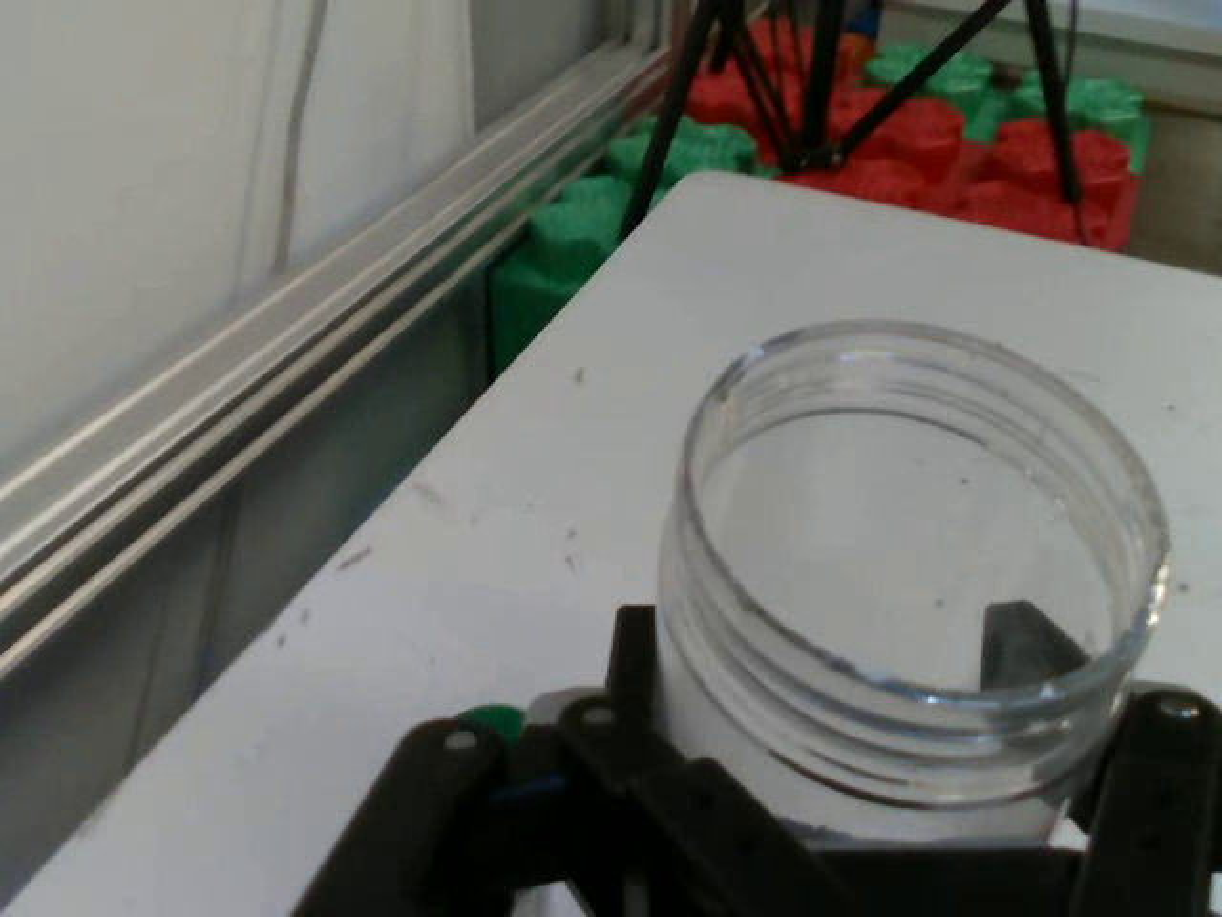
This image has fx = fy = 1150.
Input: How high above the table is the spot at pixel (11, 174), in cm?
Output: 11.9cm.
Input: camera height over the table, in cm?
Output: 36.0cm.
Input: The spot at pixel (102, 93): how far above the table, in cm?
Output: 13.7cm.
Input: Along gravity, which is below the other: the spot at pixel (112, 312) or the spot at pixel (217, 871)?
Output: The spot at pixel (217, 871).
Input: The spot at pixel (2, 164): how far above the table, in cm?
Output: 12.7cm.
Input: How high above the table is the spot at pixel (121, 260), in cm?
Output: 4.9cm.
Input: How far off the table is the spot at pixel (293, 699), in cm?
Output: 0.0cm.
